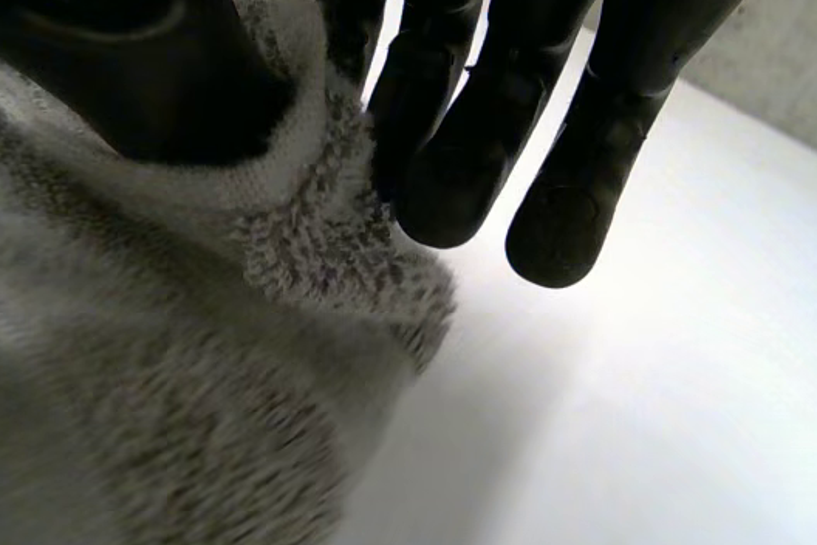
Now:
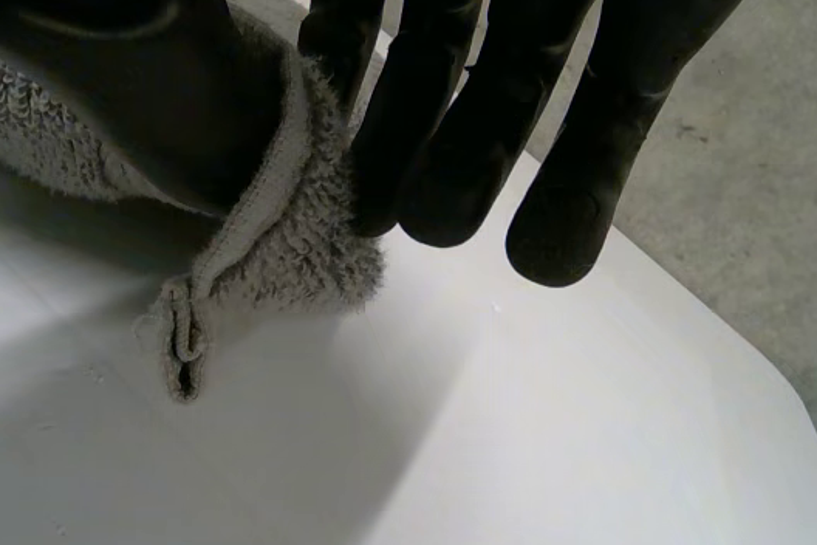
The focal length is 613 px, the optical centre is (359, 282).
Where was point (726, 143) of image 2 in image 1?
out of view
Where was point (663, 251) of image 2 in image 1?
out of view
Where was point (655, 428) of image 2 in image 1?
out of view
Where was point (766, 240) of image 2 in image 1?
out of view
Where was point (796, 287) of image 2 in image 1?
out of view
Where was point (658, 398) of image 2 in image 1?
out of view
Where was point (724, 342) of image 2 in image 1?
out of view
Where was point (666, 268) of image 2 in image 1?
out of view
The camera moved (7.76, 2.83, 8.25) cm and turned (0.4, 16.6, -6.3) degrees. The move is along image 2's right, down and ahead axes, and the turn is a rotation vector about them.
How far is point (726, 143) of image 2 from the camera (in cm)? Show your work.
Match in image 1: out of view, so can't triangulate
Estimated depth ≈ 54.3 cm
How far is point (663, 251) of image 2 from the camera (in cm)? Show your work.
Match in image 1: out of view, so can't triangulate
Estimated depth ≈ 59.2 cm
